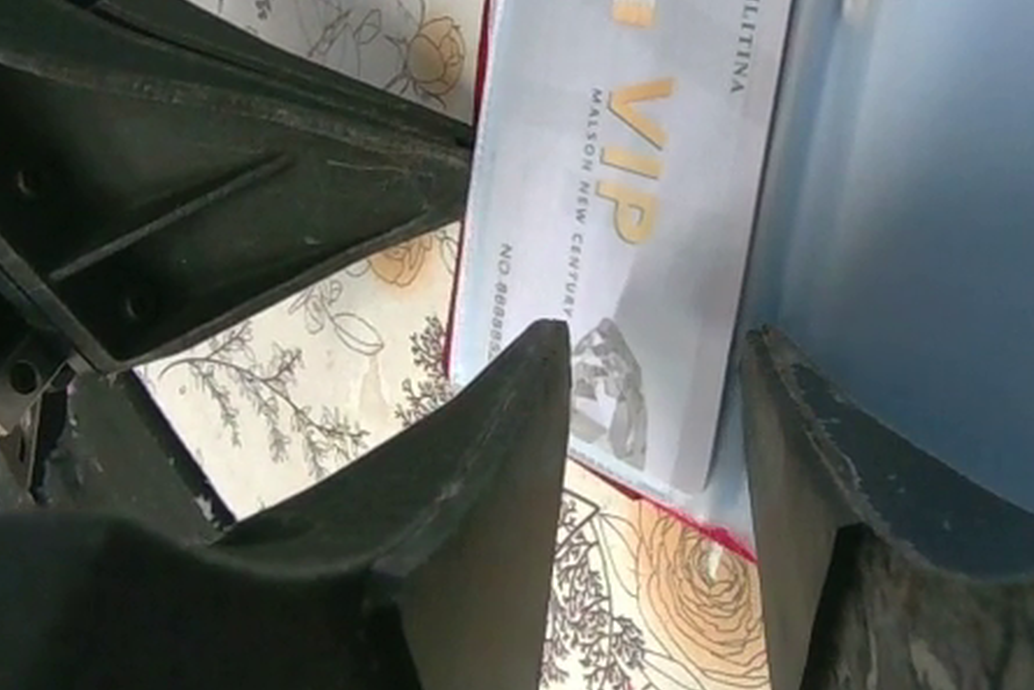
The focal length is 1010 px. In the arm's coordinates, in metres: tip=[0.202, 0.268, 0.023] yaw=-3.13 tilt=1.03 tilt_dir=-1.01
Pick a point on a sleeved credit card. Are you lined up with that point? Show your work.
Sleeved credit card: pixel (630, 187)
Where the gripper would land if lowered straight down: (686, 339)
Offset right in the picture: about -0.010 m
Offset up in the picture: about 0.024 m
Picture right, in the arm's axes = (cos(yaw), sin(yaw)) = (cos(-3.13), sin(-3.13)) = (-1.000, -0.012)
Picture up, in the arm's axes = (-sin(yaw), cos(yaw)) = (0.012, -1.000)
Move = offset right * picture right + offset up * picture up = -0.010 * (-1.000, -0.012) + 0.024 * (0.012, -1.000) = (0.010, -0.024) m
Target = tip + move = (0.202, 0.268) + (0.010, -0.024) = (0.212, 0.244) m
Length of the move = sqrt(0.010^2 + (-0.024)^2) = 0.026 m
Lined up (within 0.02 m)? 0.026 >= 0.02, so no
